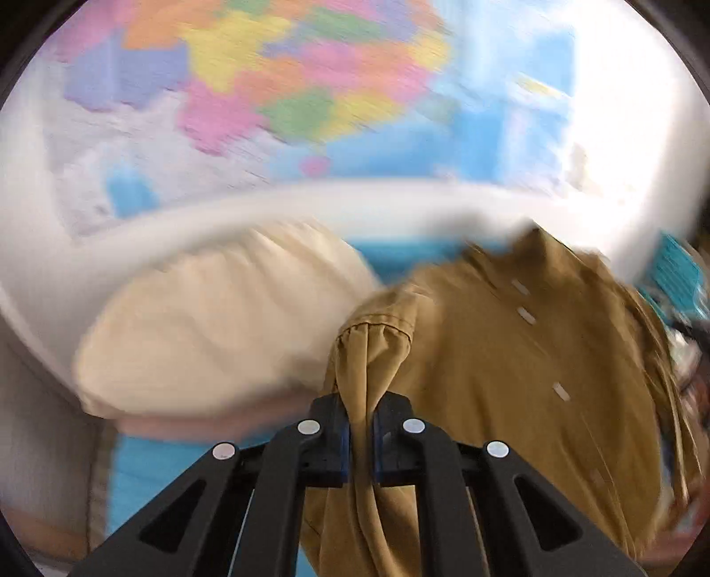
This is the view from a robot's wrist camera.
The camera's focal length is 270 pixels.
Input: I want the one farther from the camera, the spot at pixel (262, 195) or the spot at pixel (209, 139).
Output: the spot at pixel (262, 195)
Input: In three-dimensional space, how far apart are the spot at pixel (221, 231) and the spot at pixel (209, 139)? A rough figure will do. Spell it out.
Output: six inches
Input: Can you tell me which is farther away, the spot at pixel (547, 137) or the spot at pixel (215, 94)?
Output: the spot at pixel (547, 137)
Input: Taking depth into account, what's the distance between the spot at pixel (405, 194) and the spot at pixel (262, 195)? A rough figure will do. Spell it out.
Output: eight inches
